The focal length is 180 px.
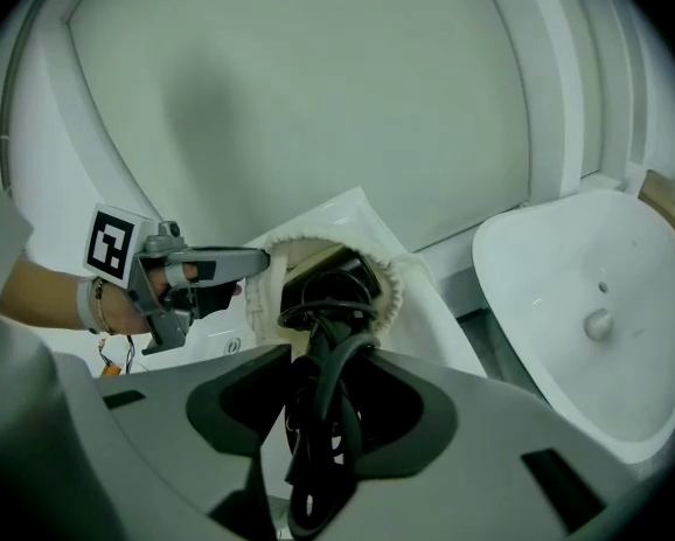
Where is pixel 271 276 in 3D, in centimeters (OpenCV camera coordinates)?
(-7.0, 0.7, 18.1)

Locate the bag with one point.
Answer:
(383, 299)

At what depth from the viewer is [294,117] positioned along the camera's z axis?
0.390 m

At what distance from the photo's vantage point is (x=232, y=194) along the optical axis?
0.511m

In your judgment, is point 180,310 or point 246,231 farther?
point 246,231

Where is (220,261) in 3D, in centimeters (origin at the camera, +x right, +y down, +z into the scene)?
(-11.2, -0.8, 14.8)

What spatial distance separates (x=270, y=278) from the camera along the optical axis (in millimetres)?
181

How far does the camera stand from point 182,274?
139 millimetres

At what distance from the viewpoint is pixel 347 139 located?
1.457 ft

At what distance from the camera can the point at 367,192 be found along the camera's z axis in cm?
55.2

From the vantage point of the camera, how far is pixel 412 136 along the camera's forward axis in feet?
1.462

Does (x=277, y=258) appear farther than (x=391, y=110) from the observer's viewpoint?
No

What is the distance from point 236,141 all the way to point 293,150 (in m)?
0.182

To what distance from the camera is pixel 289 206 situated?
56.0cm

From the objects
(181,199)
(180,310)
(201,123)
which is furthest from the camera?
(181,199)

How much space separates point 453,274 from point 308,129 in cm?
68.6

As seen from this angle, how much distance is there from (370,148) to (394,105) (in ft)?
0.498

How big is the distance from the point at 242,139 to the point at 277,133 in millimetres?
112
